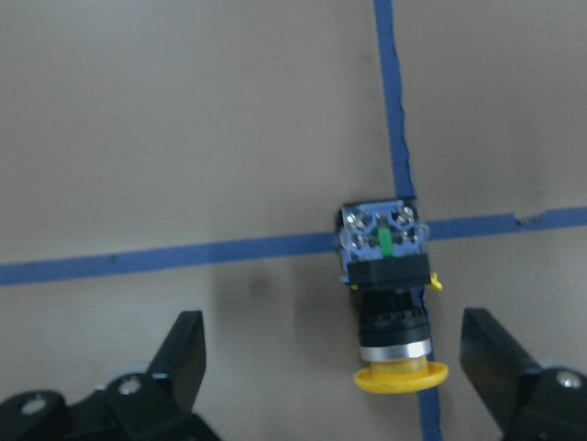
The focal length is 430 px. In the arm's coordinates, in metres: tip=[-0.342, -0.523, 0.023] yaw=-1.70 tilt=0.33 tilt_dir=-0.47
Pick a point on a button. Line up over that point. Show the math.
Button: at (390, 293)
Where the gripper would land: (317, 310)
Offset right in the image ≈ 0.027 m
Offset up in the image ≈ 0.011 m
Image right, in the arm's axes = (cos(yaw), sin(yaw)) = (cos(-1.70), sin(-1.70)) = (-0.129, -0.992)
Image up, in the arm's axes = (-sin(yaw), cos(yaw)) = (0.992, -0.129)
Move = offset right * image right + offset up * image up = 0.027 * (-0.129, -0.992) + 0.011 * (0.992, -0.129) = (0.007, -0.028) m
New position = tip + move = (-0.342, -0.523) + (0.007, -0.028) = (-0.335, -0.551) m
Length of the move = sqrt(0.007^2 + (-0.028)^2) = 0.029 m
Lined up already (within 0.02 m)? 0.029 >= 0.02, so no
